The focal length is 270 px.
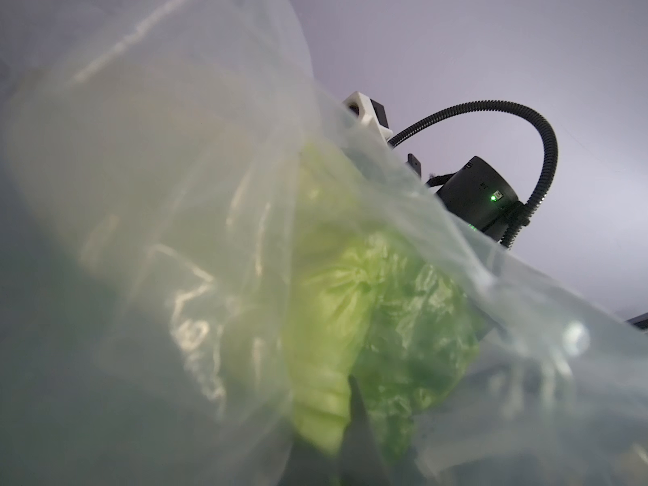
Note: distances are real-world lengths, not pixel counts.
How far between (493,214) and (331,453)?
21.2 cm

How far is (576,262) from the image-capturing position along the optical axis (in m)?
0.59

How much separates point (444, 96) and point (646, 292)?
58.8 cm

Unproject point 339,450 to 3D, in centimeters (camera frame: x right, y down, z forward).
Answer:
(0.4, 5.2, 7.3)

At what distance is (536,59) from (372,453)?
0.69 meters

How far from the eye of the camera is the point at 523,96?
520 millimetres

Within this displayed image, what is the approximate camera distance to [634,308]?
0.59 meters

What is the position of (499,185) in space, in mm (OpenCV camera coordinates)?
(137, -42, 212)

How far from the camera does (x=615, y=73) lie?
48.0cm

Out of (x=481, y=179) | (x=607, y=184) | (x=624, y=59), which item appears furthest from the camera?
(x=607, y=184)

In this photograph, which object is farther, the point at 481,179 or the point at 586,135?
the point at 586,135

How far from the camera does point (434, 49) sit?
0.54 metres

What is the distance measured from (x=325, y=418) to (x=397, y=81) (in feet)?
2.05

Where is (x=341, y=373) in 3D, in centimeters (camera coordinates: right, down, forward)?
(0.6, 4.4, 9.9)

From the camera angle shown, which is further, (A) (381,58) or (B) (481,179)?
(A) (381,58)

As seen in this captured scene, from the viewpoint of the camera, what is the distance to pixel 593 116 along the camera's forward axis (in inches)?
19.91

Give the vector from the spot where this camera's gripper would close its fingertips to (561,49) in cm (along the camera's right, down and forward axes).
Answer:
(43.1, -38.0, 39.1)

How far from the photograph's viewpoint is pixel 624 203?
538mm

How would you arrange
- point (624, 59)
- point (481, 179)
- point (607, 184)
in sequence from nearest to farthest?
point (481, 179) < point (624, 59) < point (607, 184)

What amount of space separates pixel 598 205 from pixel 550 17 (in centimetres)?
35.1

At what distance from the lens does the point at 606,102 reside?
49.5cm

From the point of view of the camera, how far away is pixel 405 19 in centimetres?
53.1

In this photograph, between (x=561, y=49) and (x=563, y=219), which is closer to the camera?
(x=561, y=49)

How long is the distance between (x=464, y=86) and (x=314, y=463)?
0.65 metres

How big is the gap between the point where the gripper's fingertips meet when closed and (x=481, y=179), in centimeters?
19.4
